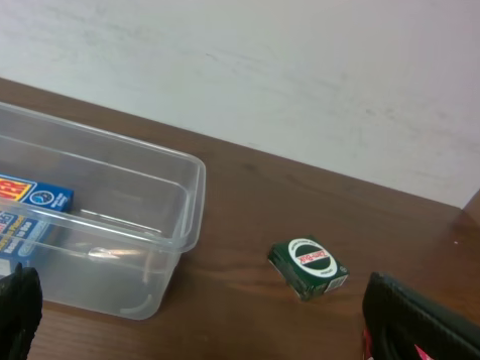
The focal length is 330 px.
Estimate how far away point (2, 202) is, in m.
0.207
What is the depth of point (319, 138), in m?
0.608
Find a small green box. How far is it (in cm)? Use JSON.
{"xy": [313, 272], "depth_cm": 33.8}
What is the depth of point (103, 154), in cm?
31.8
